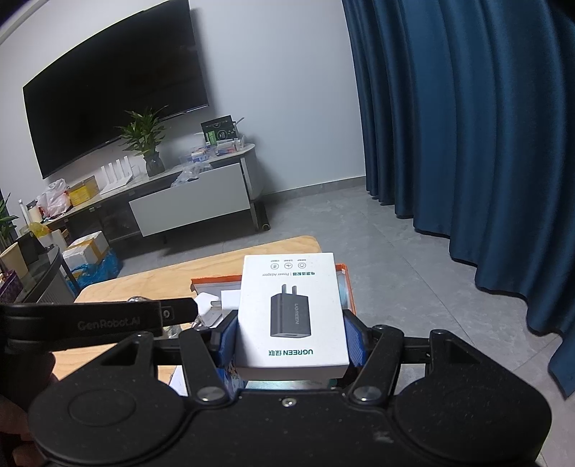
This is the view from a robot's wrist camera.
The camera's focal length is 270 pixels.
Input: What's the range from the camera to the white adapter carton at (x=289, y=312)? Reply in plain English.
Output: The white adapter carton at (x=289, y=312) sits about 13.1 cm away.
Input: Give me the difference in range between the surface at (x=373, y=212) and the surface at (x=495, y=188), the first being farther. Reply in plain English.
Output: Around 83.4 cm deeper.
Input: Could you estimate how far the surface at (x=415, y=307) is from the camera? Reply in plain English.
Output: That's 83.8 cm.
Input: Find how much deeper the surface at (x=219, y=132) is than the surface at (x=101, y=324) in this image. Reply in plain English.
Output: The gap is 135.2 cm.
